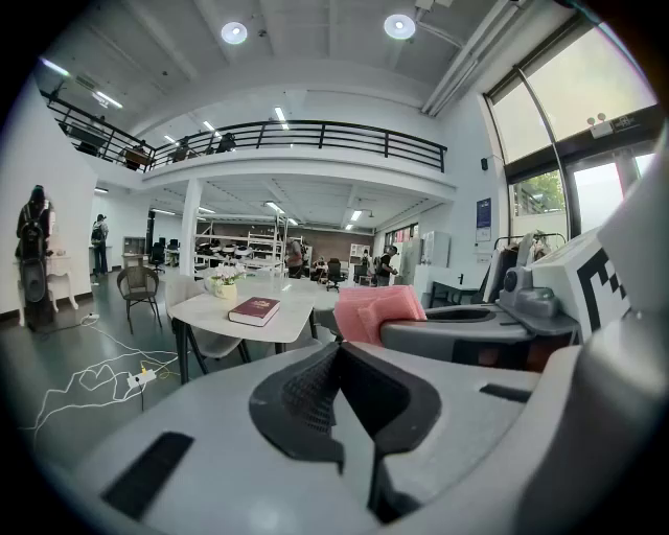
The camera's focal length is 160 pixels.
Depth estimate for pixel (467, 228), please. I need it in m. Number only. 2.21
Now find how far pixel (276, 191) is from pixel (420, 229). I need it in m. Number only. 3.86
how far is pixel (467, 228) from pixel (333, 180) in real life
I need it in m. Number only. 2.51
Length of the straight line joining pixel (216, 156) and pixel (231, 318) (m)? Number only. 3.53
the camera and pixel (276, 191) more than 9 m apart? No.
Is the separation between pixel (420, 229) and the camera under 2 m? No.
